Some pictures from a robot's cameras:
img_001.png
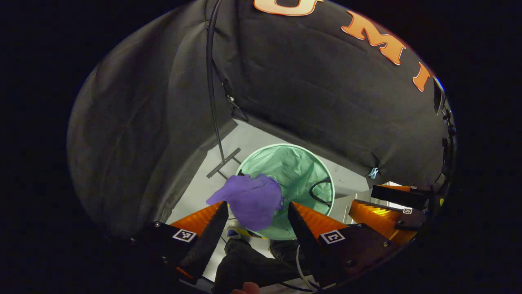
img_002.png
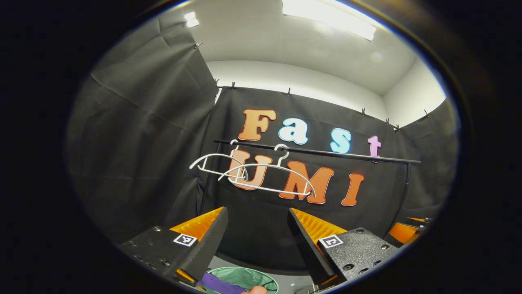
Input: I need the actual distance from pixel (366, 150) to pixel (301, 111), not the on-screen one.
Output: About 68.0 centimeters, straight-line.
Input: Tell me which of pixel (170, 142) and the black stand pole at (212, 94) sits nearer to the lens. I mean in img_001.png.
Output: The black stand pole at (212, 94), I think.
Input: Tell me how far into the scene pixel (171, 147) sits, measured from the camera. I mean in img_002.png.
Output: About 70.1 centimeters.
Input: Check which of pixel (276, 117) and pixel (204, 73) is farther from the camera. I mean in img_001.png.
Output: Looks like pixel (276, 117).
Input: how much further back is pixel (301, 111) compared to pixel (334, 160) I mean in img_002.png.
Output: Roughly 21.4 centimeters farther from the camera.
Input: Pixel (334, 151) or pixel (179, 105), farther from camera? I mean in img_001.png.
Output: Pixel (334, 151), by depth.
